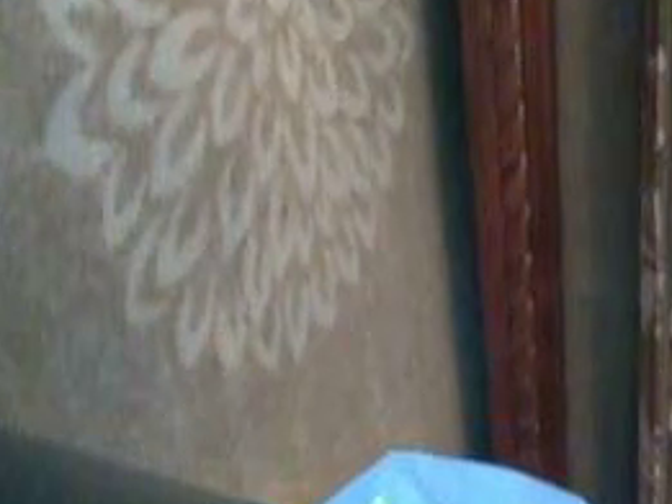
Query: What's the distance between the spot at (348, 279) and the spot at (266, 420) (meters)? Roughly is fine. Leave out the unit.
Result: 0.14
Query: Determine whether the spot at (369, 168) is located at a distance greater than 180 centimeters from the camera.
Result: No
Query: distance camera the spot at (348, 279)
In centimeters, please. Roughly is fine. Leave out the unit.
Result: 77
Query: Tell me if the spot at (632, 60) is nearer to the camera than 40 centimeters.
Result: No
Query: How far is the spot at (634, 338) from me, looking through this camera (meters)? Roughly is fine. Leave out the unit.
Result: 0.77
